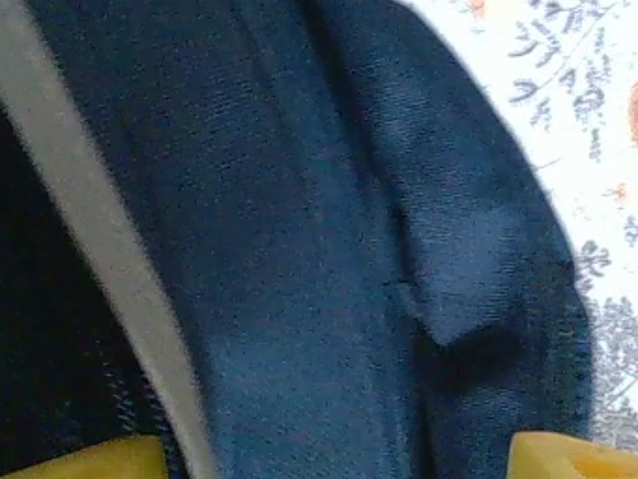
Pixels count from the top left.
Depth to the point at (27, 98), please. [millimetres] approximately 80 millimetres
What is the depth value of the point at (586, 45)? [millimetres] approximately 342 millimetres
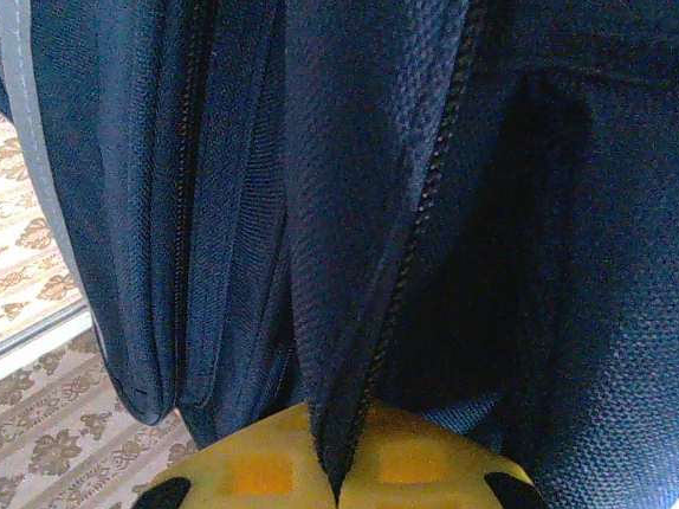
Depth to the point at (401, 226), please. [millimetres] approximately 53 millimetres
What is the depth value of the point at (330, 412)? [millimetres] approximately 64 millimetres
